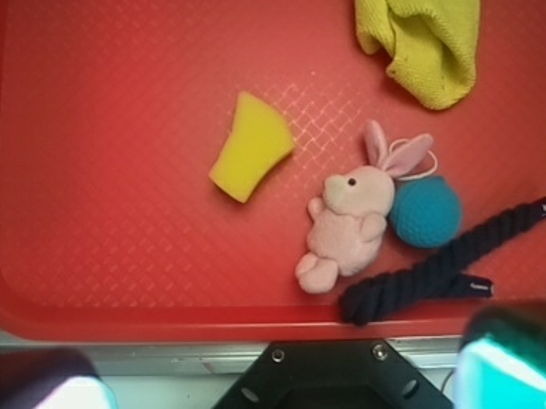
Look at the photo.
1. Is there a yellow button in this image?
no
2. please estimate depth for the blue ball
(in inches)
10.5
3. Give the pixel coordinates of the cloth.
[424, 26]
4. please estimate depth for the yellow sponge block
(in inches)
11.2
